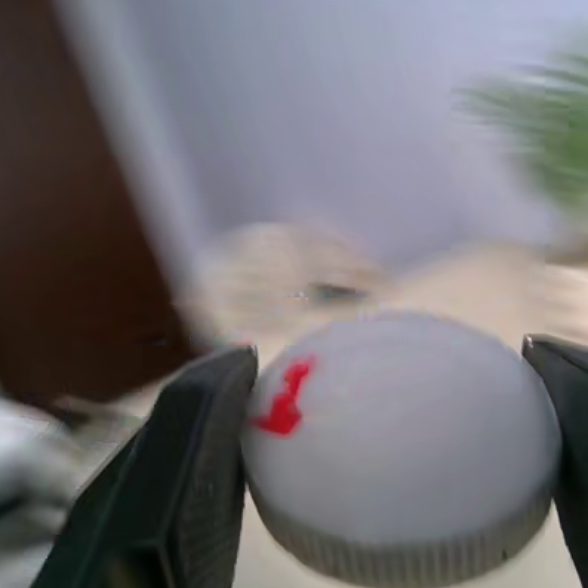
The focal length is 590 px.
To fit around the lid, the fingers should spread 45 mm.
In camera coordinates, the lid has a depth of 81 mm.
